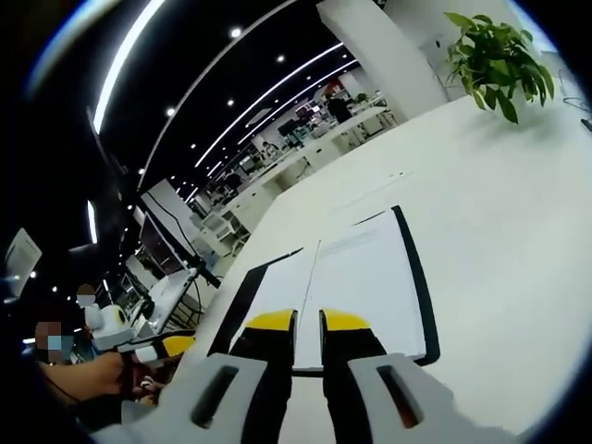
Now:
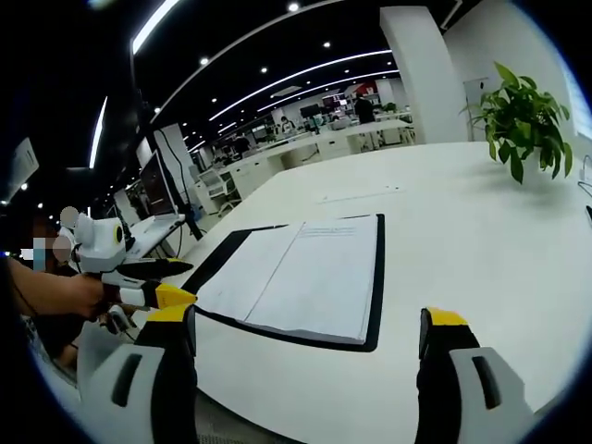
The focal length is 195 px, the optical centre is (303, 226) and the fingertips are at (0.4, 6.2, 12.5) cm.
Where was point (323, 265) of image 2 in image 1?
[355, 282]
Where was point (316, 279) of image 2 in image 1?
[353, 299]
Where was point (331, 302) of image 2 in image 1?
[376, 320]
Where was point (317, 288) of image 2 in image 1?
[356, 309]
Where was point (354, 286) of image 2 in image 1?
[396, 293]
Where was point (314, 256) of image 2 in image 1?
[342, 274]
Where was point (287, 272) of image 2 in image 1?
[318, 300]
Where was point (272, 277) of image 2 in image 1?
[304, 310]
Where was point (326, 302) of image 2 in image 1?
[372, 323]
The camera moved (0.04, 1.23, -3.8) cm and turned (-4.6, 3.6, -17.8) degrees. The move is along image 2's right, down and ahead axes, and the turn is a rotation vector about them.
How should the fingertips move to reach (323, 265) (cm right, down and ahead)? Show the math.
Match in image 1: (355, 282)
Lens distortion: too large to triangulate
Depth ≈ 33.8 cm
Right of the camera ≈ 3.4 cm
Down from the camera ≈ 7.0 cm
From the fingertips = (right, down, depth) - fingertips = (3.4, 7.0, 33.8) - (0.4, 6.2, 12.5) = (3.0, 0.8, 21.3) cm
Between the fingers? no
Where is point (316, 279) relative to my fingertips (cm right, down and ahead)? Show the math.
Match in image 1: (353, 299)
Lens distortion: too large to triangulate
Depth ≈ 31.4 cm
Right of the camera ≈ 2.1 cm
Down from the camera ≈ 8.8 cm
From the fingertips = (right, down, depth) - fingertips = (2.1, 8.8, 31.4) - (0.4, 6.2, 12.5) = (1.7, 2.6, 18.9) cm
Between the fingers? no
